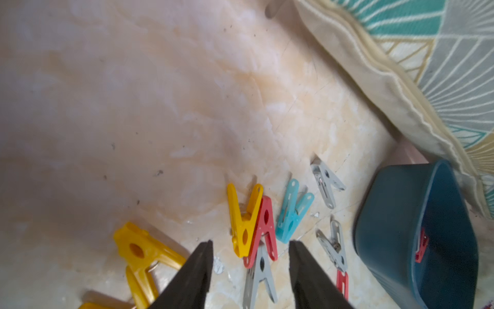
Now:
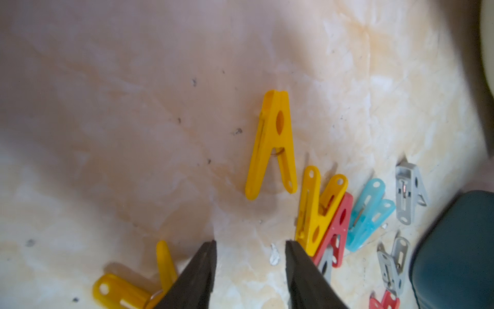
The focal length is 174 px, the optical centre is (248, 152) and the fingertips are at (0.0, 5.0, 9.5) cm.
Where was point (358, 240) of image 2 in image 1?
[288, 232]
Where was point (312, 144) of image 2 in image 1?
[229, 166]
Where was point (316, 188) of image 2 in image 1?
[234, 200]
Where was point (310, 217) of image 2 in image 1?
[236, 225]
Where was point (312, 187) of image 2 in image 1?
[231, 200]
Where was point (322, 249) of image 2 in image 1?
[255, 248]
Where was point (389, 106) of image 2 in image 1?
[289, 122]
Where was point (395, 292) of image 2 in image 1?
[341, 268]
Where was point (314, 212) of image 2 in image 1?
[238, 219]
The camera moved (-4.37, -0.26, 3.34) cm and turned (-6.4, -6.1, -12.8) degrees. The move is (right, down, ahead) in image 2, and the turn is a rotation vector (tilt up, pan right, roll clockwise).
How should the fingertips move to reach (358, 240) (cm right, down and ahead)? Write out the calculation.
In image 1: (288, 232)
Lens distortion: small
With the camera's turn undone = (288, 232) rotated by (6.4, 6.1, 12.8) degrees = (289, 220)
Shift in x = 289 - 358 = -69 px
Pixels from centre = 289 - 248 = 41 px
Depth = (focal length · move right - pixels from centre · move ahead) / shift = (174 · (-4.37) - 41 · 3.34) / (-69) = (-760.38 - 136.94) / (-69) = -897.32 / (-69) = 13.0 cm
Right of the camera ≈ 8.2 cm
Down from the camera ≈ 6.2 cm
From the fingertips = (right, down, depth) - fingertips = (8.2, 6.2, 13.0) - (0.0, 5.0, 9.5) = (8.2, 1.2, 3.5) cm
If I closed now, would that point be between the fingertips? no
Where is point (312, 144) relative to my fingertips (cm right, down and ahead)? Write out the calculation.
In image 1: (229, 166)
Lens distortion: small
With the camera's turn undone = (229, 166) rotated by (6.4, 6.1, 12.8) degrees = (247, 144)
Shift in x = 247 - 312 = -65 px
Pixels from centre = 247 - 248 = -1 px
Depth = (focal length · move right - pixels from centre · move ahead) / shift = (174 · (-4.37) - (-1) · 3.34) / (-65) = (-760.38 - (-3.34)) / (-65) = -757.04 / (-65) = 11.6 cm
Right of the camera = (x - centre x) · depth / focal length = (312 - 248) · 11.6 / 174 = 4.3 cm
Down from the camera = (y - centre y) · depth / focal length = (144 - 152) · 11.6 / 174 = -0.5 cm
From the fingertips = (right, down, depth) - fingertips = (4.3, -0.5, 11.6) - (0.0, 5.0, 9.5) = (4.3, -5.5, 2.1) cm
If I closed now, would that point be between the fingertips? no
